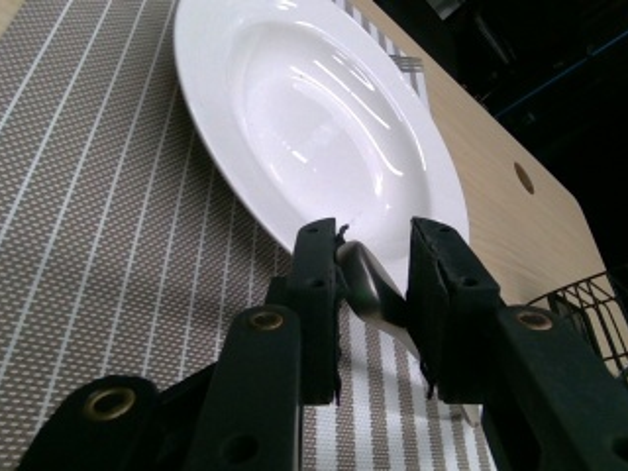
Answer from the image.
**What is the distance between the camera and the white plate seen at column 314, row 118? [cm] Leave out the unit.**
27.0

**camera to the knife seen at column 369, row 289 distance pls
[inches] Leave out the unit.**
3.6

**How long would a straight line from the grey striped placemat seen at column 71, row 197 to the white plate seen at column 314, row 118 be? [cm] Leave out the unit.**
15.5

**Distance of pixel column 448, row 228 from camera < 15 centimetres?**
yep

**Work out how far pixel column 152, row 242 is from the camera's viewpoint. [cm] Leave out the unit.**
16.8

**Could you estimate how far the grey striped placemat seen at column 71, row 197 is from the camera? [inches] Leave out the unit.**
6.1

